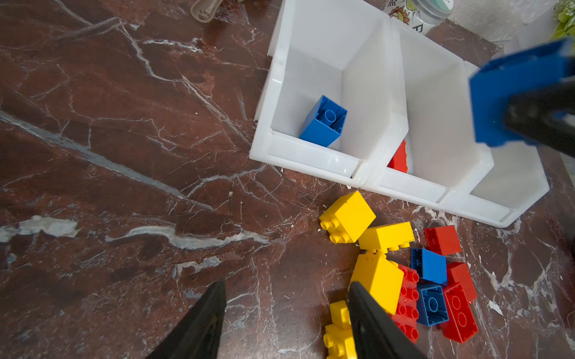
Operator: How far ahead of your fingertips is the blue lego at [322, 127], counting only the way the gripper faces? Report lengths in m.
Robot: About 0.139 m.
Operator: How far ahead of your fingertips is the yellow lego at [348, 217], counting only the way the gripper faces? Report lengths in m.
Robot: About 0.096 m.
Operator: How far ahead of your fingertips is the red lego at [442, 237], counting only the way the gripper faces? Report lengths in m.
Robot: About 0.132 m.
Operator: Give the lateral move that would center the gripper on the yellow lego at [348, 217]. Report lengths in m.
Robot: Right 0.062 m.
Operator: To get my fingers lined up with the blue lego at [322, 127], which way and how far do I move sideways? Report lengths in m.
Robot: Right 0.038 m.
Operator: left or right of the gripper, the red lego at [442, 237]?
Robot: Right.
